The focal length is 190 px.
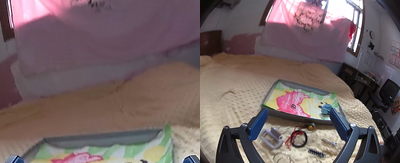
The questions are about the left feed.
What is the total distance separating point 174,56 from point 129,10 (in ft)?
1.277

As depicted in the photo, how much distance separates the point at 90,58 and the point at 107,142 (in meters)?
0.787

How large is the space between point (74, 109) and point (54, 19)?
1.999ft

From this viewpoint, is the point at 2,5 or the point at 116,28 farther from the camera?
the point at 2,5

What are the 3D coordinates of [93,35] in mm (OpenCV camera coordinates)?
(-40, -286, 1161)

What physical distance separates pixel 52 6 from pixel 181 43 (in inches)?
33.47

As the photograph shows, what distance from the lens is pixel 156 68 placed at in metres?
1.014

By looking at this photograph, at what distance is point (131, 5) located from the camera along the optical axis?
3.596 ft

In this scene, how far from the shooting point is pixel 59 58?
122.1 centimetres

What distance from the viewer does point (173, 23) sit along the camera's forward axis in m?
1.058

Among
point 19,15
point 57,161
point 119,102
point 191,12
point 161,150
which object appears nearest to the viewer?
point 161,150

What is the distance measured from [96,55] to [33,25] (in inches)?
19.14

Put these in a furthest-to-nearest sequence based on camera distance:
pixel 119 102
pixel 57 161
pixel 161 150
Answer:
pixel 119 102 → pixel 57 161 → pixel 161 150

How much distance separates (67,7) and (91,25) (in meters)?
0.199

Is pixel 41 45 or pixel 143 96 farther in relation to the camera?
pixel 41 45

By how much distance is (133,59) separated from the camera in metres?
1.159

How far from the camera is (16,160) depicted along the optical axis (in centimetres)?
9.4

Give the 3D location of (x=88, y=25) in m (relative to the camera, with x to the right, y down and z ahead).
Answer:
(-0.069, -0.353, 1.158)

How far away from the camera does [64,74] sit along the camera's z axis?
49.17 inches

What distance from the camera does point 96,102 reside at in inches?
40.07

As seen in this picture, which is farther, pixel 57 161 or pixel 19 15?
pixel 19 15

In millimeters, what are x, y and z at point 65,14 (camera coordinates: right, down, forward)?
(-223, -435, 1174)

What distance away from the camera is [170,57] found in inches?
44.05
